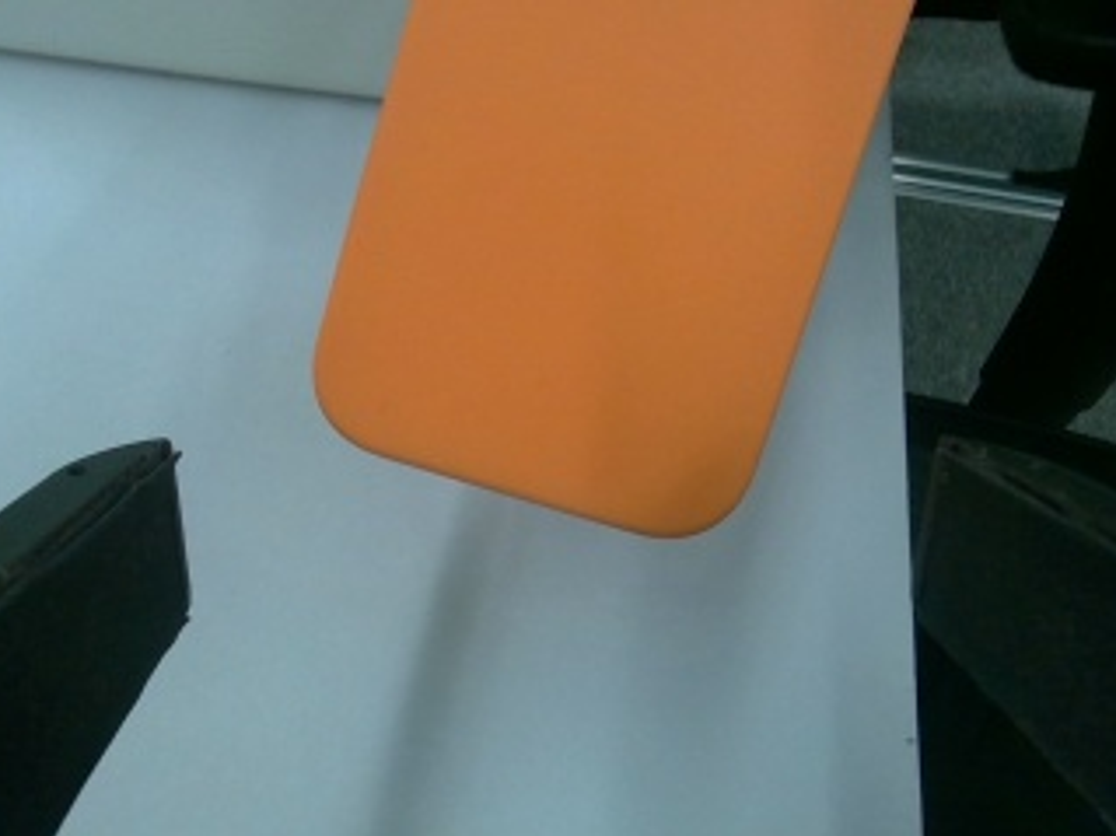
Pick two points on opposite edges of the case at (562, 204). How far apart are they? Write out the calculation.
Physical size ~ 7.4 cm
Endpoints: (372, 148), (818, 280)
Size in pixels = sqrt((818 - 372)**2 + (280 - 148)**2) = 465 px
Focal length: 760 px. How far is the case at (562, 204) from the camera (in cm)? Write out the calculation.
Depth = focal length * physical size / size in pixels = 760 * 7.4 / 465 = 12.1 cm
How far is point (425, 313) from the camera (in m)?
0.123
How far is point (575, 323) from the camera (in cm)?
12.2
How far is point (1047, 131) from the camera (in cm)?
127.2
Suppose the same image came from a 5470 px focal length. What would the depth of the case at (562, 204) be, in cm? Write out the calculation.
Depth = focal length * physical size / size in pixels = 5470 * 7.4 / 465 = 87.0 cm
